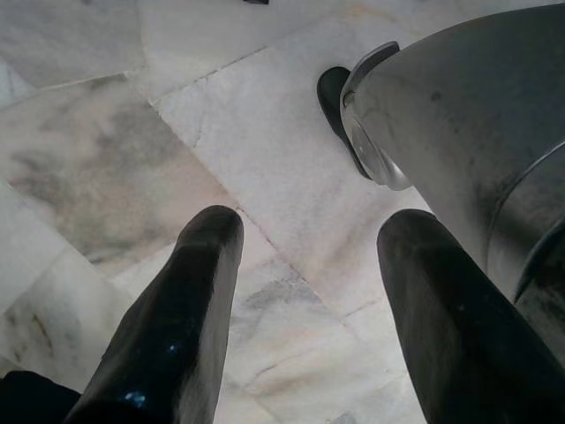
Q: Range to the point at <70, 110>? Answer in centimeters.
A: Approximately 56.6 cm
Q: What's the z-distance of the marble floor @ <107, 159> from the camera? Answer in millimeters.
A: Approximately 589 mm
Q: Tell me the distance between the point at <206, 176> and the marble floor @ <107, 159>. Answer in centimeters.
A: Approximately 16.7 cm
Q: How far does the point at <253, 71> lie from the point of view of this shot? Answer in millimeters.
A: Approximately 547 mm
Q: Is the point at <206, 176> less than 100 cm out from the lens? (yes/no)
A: Yes
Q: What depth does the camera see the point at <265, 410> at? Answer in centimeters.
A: Approximately 74.5 cm
